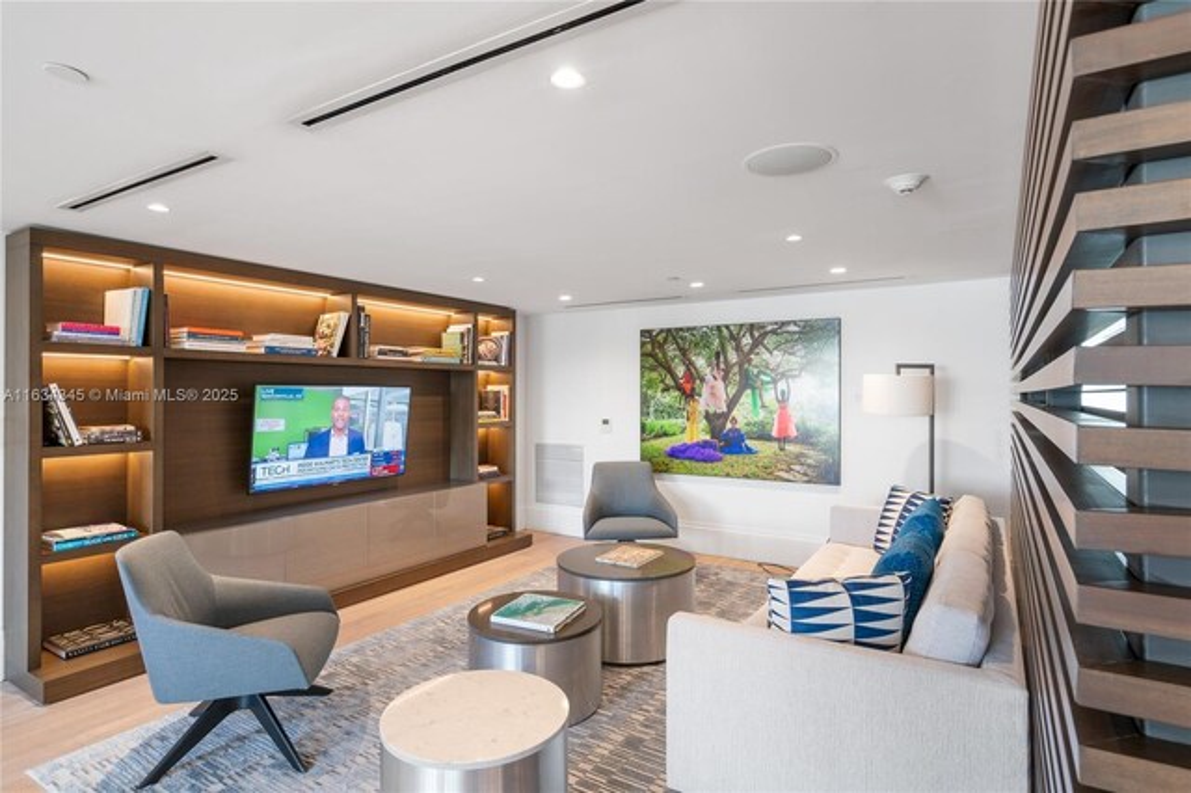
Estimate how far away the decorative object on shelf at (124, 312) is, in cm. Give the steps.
Edges: (133, 287), (133, 345)
Actual size ~ 33.3 cm
Size in the image = 345 - 287 = 58 px
Focal length ~ 620 px
Depth = focal length * actual size / size in the image = 620 * 33.3 / 58 = 356.0 cm
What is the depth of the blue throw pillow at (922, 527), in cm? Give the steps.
Edges: (944, 500), (935, 550)
Actual size ~ 24.8 cm
Size in the image = sqrt((944 - 935)**2 + (550 - 500)**2) = 51 px
Depth = focal length * actual size / size in the image = 620 * 24.8 / 51 = 301.5 cm
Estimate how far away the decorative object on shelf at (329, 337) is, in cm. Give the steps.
Edges: (334, 311), (324, 356)
Actual size ~ 34.7 cm
Size in the image = sqrt((334 - 324)**2 + (356 - 311)**2) = 46 px
Depth = focal length * actual size / size in the image = 620 * 34.7 / 46 = 467.7 cm
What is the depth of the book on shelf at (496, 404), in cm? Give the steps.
Edges: (494, 384), (494, 419)
Actual size ~ 35.3 cm
Size in the image = 419 - 384 = 35 px
Depth = focal length * actual size / size in the image = 620 * 35.3 / 35 = 625.3 cm
